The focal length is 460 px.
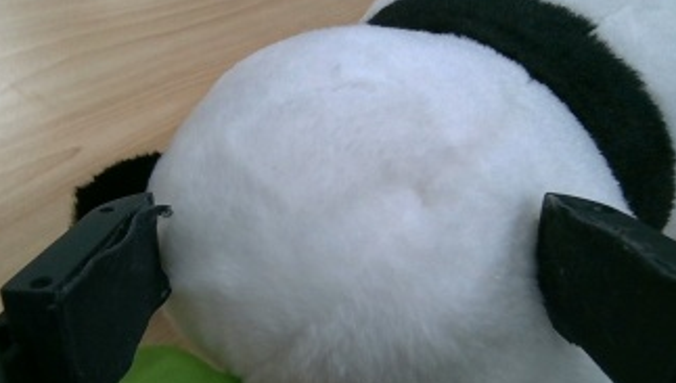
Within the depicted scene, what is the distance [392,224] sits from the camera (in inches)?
3.81

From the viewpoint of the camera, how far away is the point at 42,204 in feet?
0.549

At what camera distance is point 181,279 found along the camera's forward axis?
9.8 cm

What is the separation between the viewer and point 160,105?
0.224m

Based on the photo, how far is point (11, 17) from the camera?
0.228 m

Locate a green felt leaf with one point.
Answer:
(170,379)

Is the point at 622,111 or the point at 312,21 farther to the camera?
the point at 312,21

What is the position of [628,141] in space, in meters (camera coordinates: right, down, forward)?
(0.079, -0.014, 0.132)

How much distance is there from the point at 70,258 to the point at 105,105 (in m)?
0.166

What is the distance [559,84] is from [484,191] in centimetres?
5.6

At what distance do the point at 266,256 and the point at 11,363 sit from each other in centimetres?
4.4

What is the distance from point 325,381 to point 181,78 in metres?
0.196

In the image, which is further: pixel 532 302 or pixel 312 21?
pixel 312 21

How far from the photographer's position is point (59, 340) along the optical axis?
2.43 inches

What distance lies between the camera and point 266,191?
91 millimetres

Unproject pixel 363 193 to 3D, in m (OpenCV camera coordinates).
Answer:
(0.005, 0.001, 0.099)

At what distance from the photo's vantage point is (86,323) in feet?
0.219

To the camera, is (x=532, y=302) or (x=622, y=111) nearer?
(x=532, y=302)
